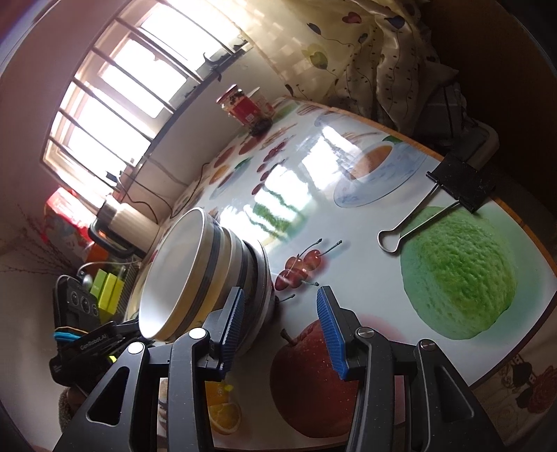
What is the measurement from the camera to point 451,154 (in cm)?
11.8

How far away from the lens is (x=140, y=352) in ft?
0.197

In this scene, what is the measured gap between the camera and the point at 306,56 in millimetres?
386

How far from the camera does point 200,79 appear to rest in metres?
0.534

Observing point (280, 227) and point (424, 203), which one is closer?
point (424, 203)

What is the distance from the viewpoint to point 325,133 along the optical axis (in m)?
0.263

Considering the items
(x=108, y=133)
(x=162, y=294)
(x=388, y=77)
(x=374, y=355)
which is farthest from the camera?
(x=108, y=133)

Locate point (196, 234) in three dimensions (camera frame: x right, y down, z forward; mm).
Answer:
(-66, -2, 166)

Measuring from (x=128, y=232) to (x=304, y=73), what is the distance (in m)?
0.692

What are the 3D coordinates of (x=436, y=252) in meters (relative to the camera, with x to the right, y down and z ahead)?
(0.096, 0.010, 0.104)

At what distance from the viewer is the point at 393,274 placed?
0.118 metres

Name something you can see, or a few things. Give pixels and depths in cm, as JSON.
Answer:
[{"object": "red-lidded jar", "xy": [244, 108], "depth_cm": 41.8}, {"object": "kettle", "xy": [122, 223], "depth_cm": 53.9}, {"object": "black binder clip", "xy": [453, 188], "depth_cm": 10.9}]

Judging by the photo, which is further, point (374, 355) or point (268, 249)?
point (268, 249)

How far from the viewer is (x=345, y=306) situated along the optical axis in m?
0.130

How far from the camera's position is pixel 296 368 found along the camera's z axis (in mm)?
126

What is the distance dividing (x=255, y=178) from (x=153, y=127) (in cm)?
63.8

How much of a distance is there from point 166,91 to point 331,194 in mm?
790

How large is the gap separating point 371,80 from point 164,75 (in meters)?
0.711
